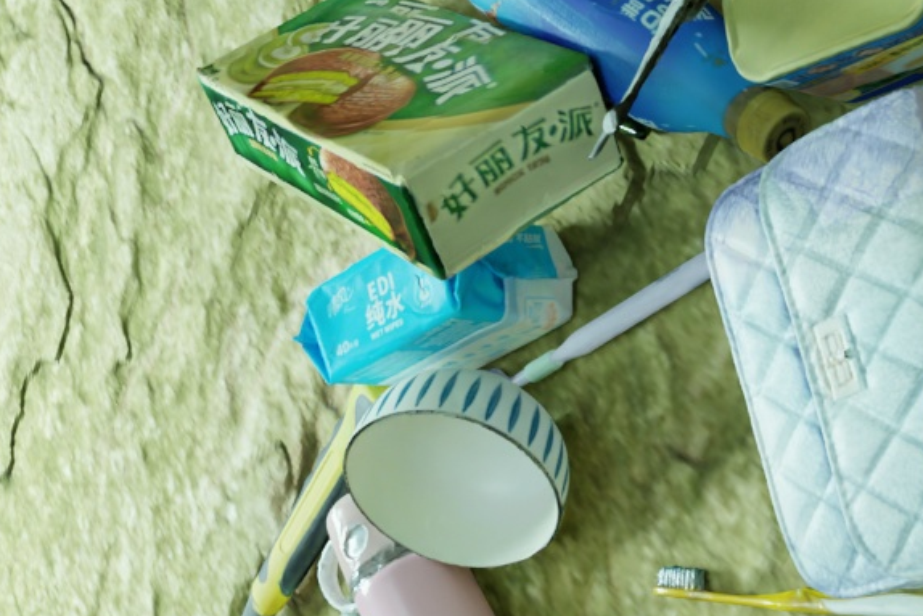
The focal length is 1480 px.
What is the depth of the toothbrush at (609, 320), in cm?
75.9
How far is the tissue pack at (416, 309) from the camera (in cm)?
78.8
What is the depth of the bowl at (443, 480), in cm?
77.3
